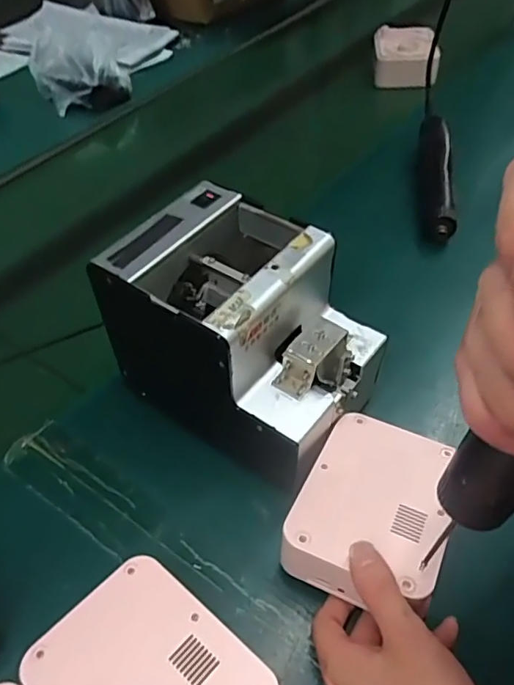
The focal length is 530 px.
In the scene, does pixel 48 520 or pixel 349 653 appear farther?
pixel 48 520

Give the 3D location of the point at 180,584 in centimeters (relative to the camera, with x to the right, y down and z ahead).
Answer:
(-4.7, 15.2, 31.0)

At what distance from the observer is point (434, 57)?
2.935ft

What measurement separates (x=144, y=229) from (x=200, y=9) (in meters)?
0.914

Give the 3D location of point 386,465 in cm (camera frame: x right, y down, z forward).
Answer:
(9.2, 9.0, 36.9)

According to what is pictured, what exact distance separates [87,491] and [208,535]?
10.5cm

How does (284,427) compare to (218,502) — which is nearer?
(284,427)

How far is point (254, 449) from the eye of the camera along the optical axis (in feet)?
1.373

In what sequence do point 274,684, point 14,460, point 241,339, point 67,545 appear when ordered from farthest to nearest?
point 14,460 → point 67,545 → point 241,339 → point 274,684

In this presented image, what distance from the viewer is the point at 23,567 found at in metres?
0.370

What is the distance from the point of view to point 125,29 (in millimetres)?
1088

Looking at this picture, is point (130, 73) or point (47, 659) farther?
point (130, 73)

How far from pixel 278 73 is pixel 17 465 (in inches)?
36.24

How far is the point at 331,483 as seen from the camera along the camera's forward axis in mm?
352

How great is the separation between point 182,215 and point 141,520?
23.0cm

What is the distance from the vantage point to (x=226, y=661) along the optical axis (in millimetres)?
274

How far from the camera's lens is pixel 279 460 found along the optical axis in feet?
1.348

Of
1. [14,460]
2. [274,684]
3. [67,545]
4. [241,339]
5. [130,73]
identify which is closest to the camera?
[274,684]

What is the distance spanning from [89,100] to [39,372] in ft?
1.856

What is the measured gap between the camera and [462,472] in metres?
0.217

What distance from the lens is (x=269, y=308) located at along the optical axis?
348mm

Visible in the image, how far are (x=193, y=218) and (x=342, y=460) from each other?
20.6cm

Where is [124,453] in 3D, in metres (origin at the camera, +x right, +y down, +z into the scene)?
(-0.111, 0.095, 0.432)
